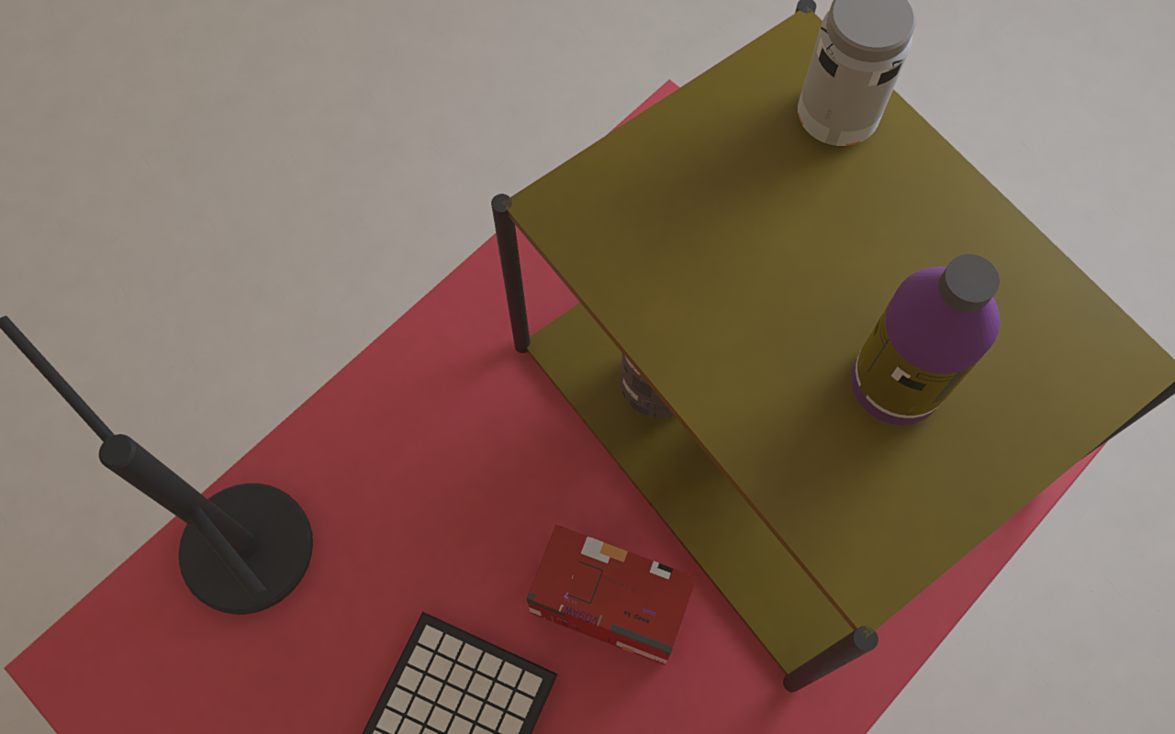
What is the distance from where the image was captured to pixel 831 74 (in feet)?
2.471

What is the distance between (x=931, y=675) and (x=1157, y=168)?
3.823 feet

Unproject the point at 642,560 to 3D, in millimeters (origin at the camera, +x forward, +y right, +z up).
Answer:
(902, 45, -161)

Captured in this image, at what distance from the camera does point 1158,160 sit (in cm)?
223.6

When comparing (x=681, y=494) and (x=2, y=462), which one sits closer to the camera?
(x=681, y=494)

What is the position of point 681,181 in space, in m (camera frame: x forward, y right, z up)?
(0.813, 0.071, 0.139)

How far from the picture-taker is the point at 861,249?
791 mm

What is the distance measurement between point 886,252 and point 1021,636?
4.363 feet

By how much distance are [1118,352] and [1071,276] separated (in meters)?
0.064

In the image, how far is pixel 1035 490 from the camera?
2.373 feet

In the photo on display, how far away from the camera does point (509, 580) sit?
3.194 feet

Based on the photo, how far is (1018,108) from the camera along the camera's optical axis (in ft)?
7.495

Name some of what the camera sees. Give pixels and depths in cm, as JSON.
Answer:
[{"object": "jar", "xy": [855, 68], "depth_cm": 73.5}]

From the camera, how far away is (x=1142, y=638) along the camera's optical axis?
6.155ft

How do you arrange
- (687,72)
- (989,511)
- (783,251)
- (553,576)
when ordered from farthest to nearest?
(687,72)
(553,576)
(783,251)
(989,511)

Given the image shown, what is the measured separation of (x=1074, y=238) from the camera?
85.39 inches

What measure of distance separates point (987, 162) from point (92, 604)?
74.80 inches

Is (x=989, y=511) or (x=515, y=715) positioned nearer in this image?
(x=989, y=511)
